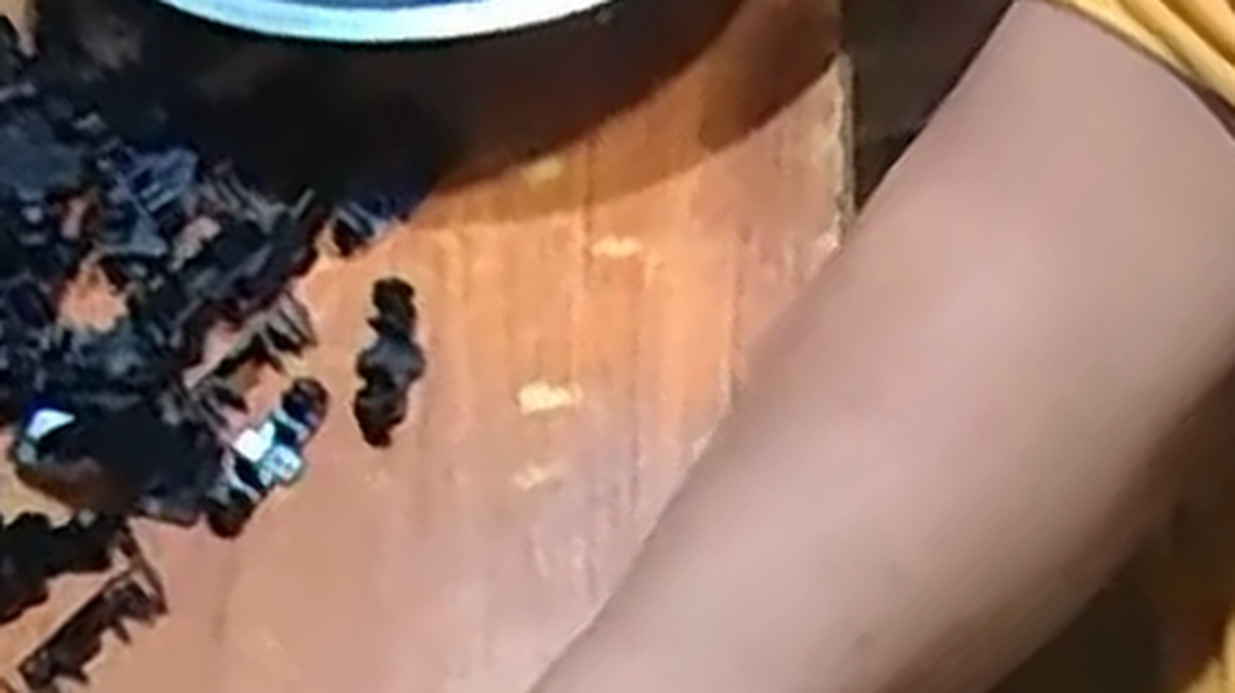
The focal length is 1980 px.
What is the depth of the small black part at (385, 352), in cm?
40.4
